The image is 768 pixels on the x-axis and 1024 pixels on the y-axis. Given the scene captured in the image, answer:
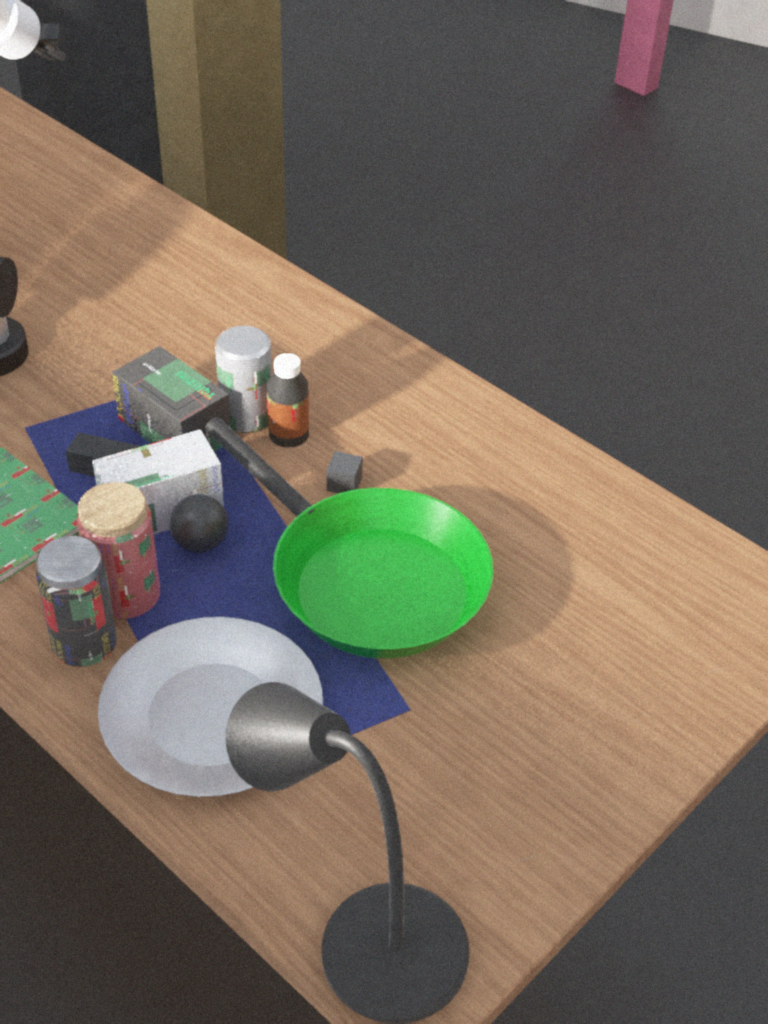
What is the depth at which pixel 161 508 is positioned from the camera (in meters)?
1.599

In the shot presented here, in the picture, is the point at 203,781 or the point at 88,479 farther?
the point at 88,479

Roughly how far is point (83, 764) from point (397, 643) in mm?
350

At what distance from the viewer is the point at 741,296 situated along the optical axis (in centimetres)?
318.7

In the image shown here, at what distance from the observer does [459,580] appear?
1579mm

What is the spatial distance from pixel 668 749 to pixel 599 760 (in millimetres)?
73

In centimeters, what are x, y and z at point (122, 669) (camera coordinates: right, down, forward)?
(-27.0, 16.3, 145.6)

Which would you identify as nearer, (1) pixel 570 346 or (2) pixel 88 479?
(2) pixel 88 479

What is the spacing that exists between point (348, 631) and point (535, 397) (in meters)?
1.483

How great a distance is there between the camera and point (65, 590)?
4.589ft

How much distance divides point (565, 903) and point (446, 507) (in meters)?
0.484

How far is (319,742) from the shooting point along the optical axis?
3.667ft

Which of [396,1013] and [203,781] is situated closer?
[396,1013]

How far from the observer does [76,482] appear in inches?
66.11

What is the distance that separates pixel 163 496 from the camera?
1.588 metres

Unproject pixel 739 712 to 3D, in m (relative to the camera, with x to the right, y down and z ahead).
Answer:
(0.370, 0.208, 1.467)

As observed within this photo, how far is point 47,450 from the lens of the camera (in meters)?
1.717
